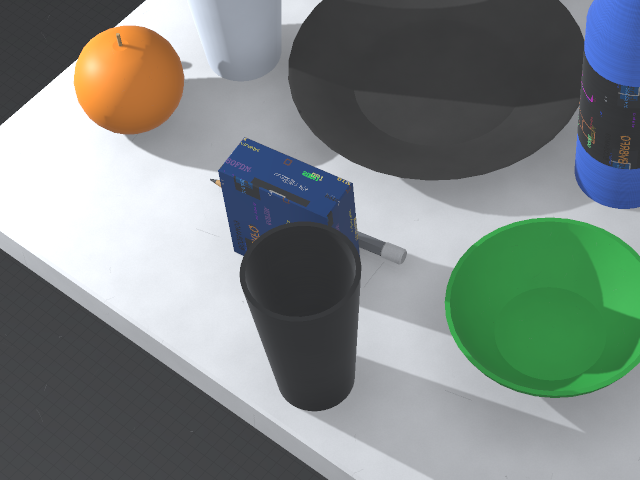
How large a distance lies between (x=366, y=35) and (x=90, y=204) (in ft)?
0.734

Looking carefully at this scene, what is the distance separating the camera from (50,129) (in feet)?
3.616

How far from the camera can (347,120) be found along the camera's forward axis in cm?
107.4

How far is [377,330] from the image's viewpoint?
3.239ft

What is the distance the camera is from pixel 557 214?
1028 mm

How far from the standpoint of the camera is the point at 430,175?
1028mm

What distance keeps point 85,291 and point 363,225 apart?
179 millimetres

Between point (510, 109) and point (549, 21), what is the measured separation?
73 millimetres

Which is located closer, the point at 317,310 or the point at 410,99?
the point at 317,310

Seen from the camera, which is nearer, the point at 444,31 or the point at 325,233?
the point at 325,233

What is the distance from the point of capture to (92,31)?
2.011m

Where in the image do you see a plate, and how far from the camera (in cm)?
(437, 82), 109.6 cm

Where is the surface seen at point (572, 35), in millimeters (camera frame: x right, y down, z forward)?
(168, -136, 1090)

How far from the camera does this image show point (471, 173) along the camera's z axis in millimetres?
1025

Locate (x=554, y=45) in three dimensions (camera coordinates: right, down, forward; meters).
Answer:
(0.157, -0.130, 1.093)

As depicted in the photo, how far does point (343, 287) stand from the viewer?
3.028ft

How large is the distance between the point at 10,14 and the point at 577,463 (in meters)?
1.300

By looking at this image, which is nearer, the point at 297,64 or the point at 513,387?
the point at 513,387
